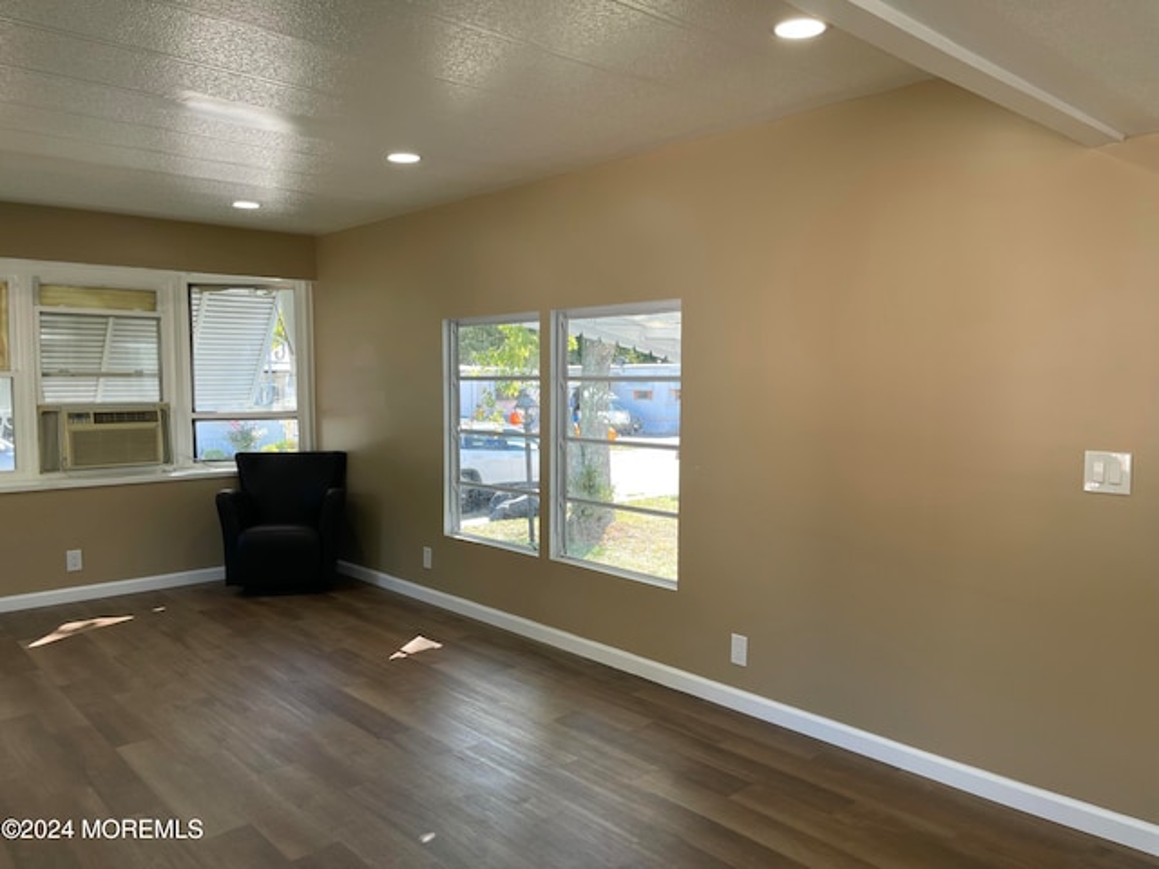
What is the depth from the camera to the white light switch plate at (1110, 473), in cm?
254.5
